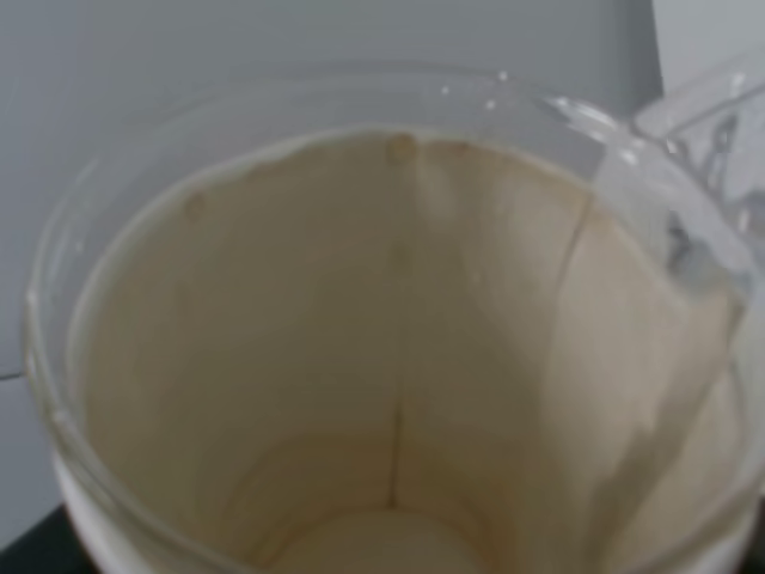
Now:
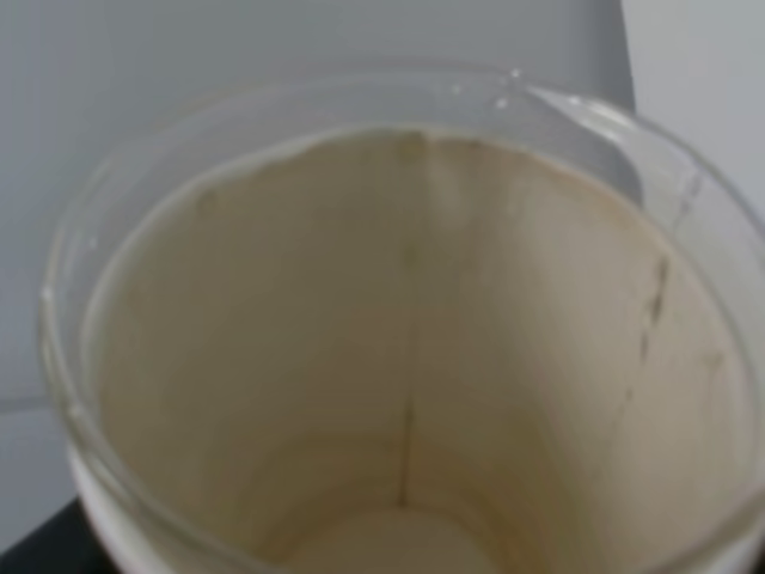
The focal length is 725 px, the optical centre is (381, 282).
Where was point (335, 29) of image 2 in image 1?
out of view
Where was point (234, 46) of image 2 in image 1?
out of view
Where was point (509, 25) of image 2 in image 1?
out of view
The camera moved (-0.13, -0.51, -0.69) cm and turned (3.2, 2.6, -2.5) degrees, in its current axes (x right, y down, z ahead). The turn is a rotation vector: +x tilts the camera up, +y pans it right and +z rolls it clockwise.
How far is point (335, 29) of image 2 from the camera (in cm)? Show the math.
In image 1: out of view, so can't triangulate
Depth by eye ≈ 42.2 cm
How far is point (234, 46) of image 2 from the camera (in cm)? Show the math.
In image 1: out of view, so can't triangulate
Depth by eye ≈ 41.0 cm
